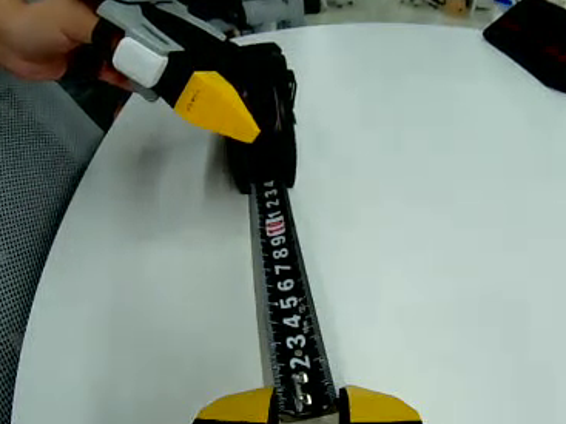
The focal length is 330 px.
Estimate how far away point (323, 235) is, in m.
0.190
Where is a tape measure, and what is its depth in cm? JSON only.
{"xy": [286, 312], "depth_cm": 13.9}
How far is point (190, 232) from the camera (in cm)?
19.9
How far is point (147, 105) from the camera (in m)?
0.336
